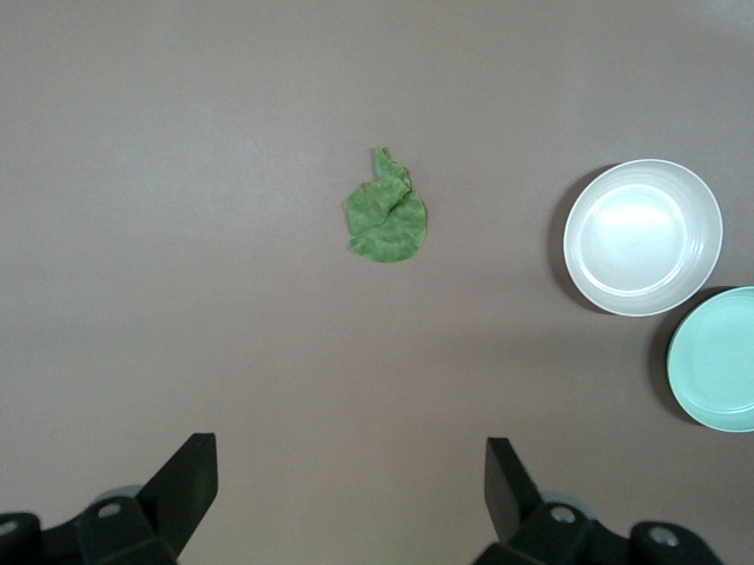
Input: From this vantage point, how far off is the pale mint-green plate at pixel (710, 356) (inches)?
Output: 23.9 in
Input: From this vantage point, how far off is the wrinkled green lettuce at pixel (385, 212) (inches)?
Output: 22.9 in
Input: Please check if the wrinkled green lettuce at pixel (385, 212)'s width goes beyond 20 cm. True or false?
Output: False
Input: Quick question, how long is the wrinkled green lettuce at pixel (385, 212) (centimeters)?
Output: 14.5 cm
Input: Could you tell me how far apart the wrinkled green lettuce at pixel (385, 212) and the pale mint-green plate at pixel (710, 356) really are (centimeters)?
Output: 47.5 cm
